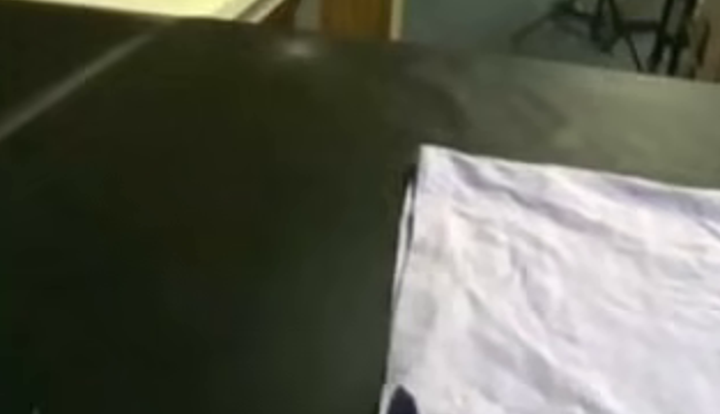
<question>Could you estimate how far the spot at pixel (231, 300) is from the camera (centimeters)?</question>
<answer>32.6 cm</answer>
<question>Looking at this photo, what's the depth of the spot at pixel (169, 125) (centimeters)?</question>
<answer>47.8 cm</answer>
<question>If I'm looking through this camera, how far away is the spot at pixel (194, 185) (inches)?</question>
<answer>16.3 in</answer>
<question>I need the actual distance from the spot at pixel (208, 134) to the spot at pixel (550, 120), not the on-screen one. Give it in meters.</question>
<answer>0.226 m</answer>
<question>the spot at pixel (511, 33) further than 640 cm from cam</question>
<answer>nope</answer>
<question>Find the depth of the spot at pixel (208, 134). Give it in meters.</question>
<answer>0.471 m</answer>
